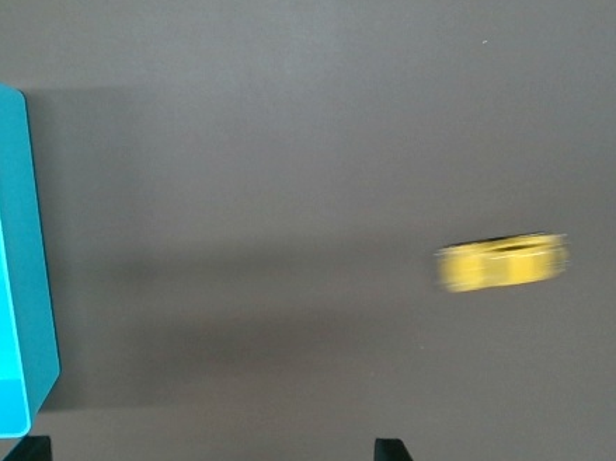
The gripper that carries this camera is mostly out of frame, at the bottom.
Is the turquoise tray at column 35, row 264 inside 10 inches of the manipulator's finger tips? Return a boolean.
false
